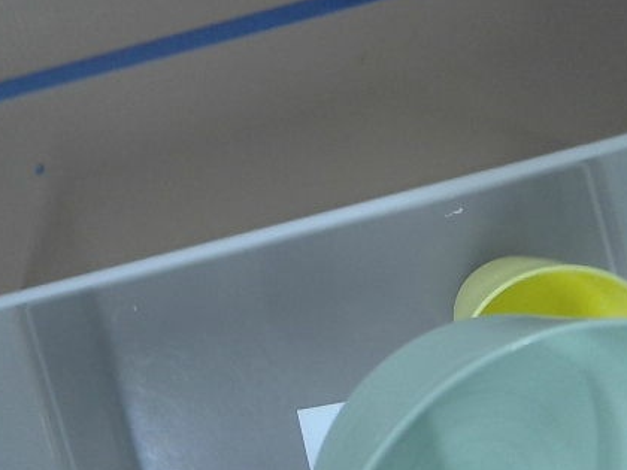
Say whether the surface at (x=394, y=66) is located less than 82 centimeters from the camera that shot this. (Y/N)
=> Y.
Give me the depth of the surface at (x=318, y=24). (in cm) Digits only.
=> 33.1
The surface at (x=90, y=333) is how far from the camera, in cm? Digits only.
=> 35.5
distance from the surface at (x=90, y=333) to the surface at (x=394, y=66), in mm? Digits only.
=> 204
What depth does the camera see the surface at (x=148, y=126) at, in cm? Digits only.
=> 34.1
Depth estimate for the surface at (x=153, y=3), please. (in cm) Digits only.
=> 33.3
